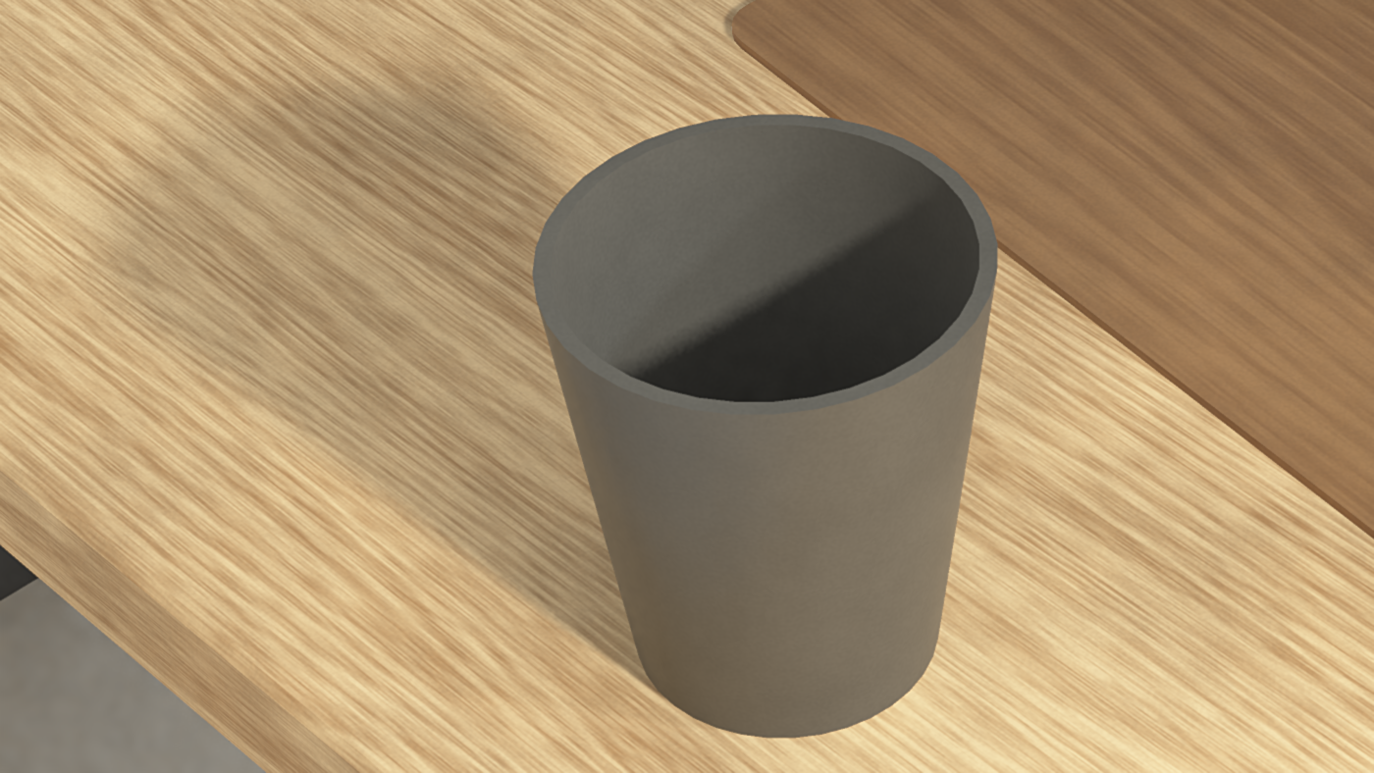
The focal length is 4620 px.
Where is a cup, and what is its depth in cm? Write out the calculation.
Position in the image: (787, 501)
Endpoints: (693, 717), (789, 114)
Apparent span = √((789 - 693)² + (717 - 114)²) = 611 px
Real span ≈ 10.7 cm
Distance from the camera = focal length · real span / apparent span = 4620 · 10.7 / 611 = 80.9 cm
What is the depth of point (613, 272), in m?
0.80
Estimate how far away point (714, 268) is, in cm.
81.3
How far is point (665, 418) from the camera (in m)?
0.75
